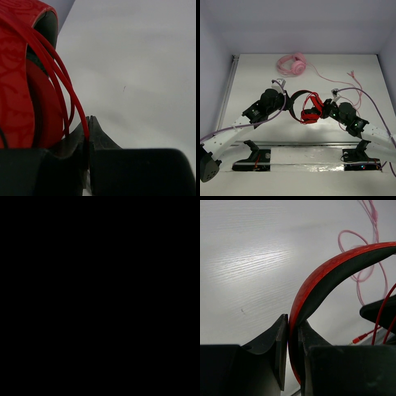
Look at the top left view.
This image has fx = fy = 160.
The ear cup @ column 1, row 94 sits 0.082 metres from the gripper's fingertips.
